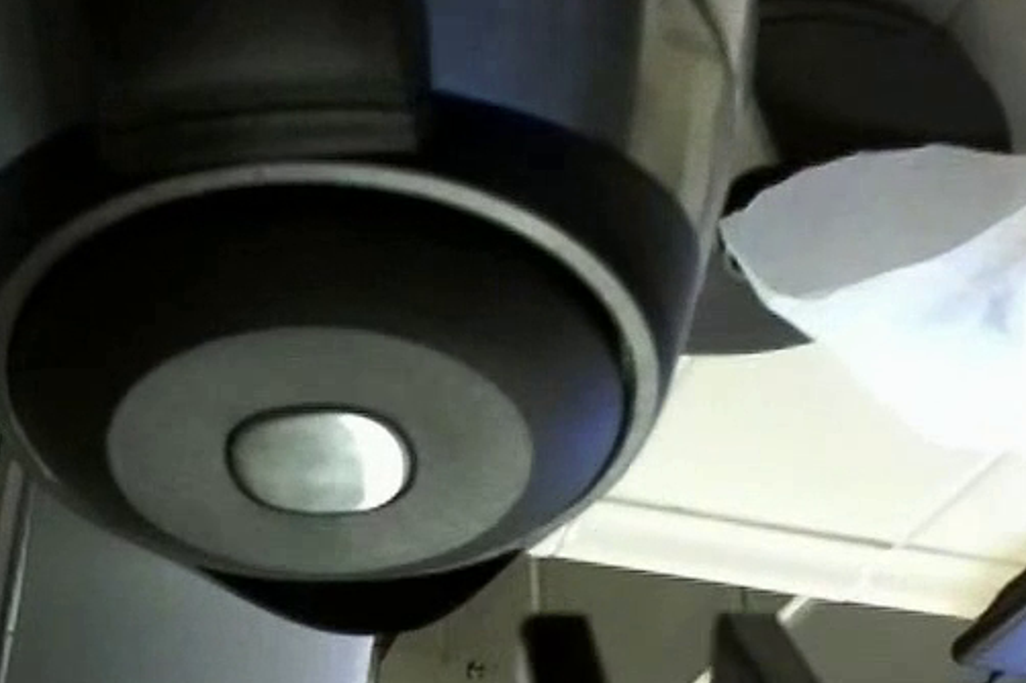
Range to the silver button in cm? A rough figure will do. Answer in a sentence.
The camera is 22 centimetres from the silver button.
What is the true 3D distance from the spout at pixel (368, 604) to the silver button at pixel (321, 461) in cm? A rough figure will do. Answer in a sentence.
It's about 5 centimetres.
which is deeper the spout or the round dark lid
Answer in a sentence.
The spout is further.
